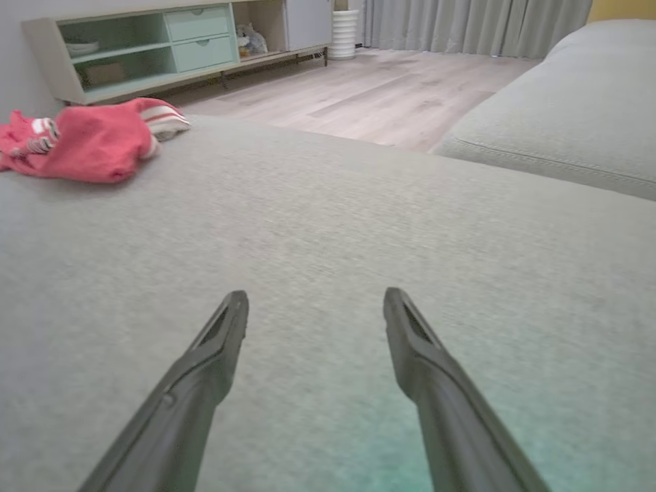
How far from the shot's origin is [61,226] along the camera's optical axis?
0.780 feet

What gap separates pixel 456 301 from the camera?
0.519 feet

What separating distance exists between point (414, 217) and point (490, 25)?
3.565 metres

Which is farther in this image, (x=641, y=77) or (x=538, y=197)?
(x=641, y=77)

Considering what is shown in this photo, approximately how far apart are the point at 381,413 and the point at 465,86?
243.8 centimetres

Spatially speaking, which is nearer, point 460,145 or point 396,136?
point 460,145

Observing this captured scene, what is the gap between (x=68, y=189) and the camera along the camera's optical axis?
28.6 cm

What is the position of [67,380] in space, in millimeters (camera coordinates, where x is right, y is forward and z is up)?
(-115, 137, -59)

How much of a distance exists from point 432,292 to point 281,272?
0.077 metres

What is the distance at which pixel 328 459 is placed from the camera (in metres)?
0.107

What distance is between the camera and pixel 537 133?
45.9 centimetres

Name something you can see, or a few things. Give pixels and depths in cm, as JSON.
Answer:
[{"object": "garment", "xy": [78, 139], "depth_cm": 27.1}]

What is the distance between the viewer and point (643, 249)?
19.2cm

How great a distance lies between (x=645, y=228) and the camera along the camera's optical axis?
21.4 cm

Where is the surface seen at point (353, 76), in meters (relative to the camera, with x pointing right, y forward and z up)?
(0.180, 2.517, 1.213)

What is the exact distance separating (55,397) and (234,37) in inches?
95.68

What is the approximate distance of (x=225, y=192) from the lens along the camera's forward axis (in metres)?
0.261

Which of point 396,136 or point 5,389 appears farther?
point 396,136
